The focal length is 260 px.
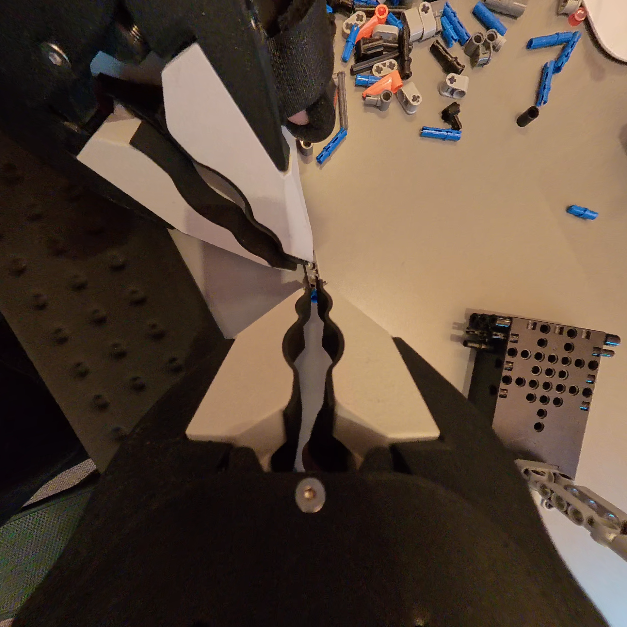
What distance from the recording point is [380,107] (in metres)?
0.161

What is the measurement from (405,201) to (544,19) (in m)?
0.138

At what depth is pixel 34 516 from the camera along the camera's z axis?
10.19 inches

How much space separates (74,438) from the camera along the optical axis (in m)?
0.168

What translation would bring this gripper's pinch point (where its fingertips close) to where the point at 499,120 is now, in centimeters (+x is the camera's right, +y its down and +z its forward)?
(11.6, -10.6, 1.3)

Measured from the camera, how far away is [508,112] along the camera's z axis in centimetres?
16.5

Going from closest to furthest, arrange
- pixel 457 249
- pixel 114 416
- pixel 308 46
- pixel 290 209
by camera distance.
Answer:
pixel 308 46
pixel 290 209
pixel 114 416
pixel 457 249

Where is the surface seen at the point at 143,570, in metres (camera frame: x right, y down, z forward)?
(-0.026, 0.040, 0.041)

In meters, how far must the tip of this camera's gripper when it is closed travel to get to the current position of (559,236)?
0.164

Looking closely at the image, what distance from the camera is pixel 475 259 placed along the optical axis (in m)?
0.170

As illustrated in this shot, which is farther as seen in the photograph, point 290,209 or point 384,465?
point 290,209

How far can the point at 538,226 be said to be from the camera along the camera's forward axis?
17.0 centimetres

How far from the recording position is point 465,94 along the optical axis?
0.163 metres

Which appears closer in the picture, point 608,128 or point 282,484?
point 282,484

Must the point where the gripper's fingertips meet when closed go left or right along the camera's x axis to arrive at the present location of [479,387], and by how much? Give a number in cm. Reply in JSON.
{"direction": "right", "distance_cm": 10.5}

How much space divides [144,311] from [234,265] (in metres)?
0.057

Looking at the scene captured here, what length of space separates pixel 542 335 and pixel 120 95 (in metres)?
0.223

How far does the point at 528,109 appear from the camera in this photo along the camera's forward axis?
158 mm

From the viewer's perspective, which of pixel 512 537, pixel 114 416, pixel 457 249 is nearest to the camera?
pixel 512 537

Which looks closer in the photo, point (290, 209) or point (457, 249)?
point (290, 209)

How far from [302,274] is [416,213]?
0.082m

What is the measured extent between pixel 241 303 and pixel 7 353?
0.131 m

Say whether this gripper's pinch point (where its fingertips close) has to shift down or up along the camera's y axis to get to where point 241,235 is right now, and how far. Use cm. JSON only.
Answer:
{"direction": "up", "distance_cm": 2.3}

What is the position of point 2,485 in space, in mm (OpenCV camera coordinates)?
(-160, 88, 135)

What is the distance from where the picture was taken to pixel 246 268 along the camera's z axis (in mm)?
167

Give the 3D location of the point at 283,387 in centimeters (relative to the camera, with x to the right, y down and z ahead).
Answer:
(-0.9, 2.1, 7.5)

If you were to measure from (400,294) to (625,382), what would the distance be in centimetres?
16.6
